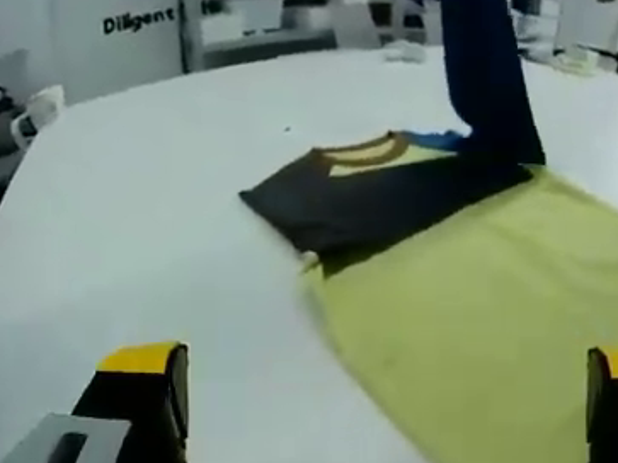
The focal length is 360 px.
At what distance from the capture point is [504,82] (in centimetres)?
32.4

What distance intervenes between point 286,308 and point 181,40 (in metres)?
2.58

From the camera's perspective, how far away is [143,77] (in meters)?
2.22

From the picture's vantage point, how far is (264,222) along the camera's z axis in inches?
13.48

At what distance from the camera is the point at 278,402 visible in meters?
0.20

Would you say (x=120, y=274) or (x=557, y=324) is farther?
(x=120, y=274)

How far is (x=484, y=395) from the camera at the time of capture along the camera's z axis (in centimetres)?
18.2

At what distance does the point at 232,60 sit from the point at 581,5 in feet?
16.17

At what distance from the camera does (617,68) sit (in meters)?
1.40

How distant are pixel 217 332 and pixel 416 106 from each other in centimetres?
54.2

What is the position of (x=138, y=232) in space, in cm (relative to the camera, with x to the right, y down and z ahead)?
(-17.4, 0.5, 33.9)

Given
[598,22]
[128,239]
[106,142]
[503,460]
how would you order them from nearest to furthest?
[503,460], [128,239], [106,142], [598,22]

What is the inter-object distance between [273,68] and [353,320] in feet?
2.82

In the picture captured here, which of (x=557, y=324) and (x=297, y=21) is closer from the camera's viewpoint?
(x=557, y=324)

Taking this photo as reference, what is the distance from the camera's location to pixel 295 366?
0.22m

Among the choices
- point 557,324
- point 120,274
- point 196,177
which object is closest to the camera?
point 557,324

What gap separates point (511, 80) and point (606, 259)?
0.706 ft

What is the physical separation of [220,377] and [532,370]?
0.646 feet

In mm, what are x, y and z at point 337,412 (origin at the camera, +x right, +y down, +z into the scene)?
(12, 104, 189)

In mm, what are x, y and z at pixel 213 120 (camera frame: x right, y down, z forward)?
(-170, -184, 589)

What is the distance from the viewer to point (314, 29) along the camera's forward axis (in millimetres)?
2128

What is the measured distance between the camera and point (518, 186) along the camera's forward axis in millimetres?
365

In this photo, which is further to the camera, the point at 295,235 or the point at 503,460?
the point at 295,235
